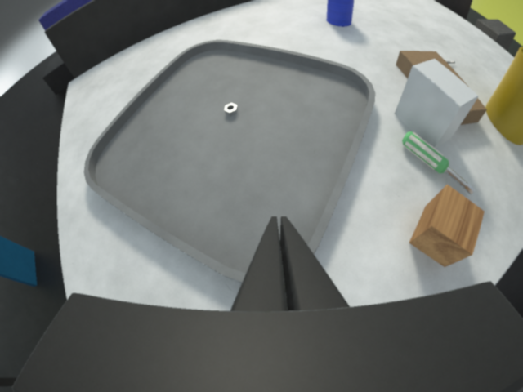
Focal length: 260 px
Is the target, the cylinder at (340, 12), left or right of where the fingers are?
right
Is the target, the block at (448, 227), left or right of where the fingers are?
right
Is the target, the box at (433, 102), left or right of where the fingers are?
right
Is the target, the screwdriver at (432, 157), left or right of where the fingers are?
right
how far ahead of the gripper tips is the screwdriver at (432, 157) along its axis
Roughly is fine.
roughly 9 centimetres
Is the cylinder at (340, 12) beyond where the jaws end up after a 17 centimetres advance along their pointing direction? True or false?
true
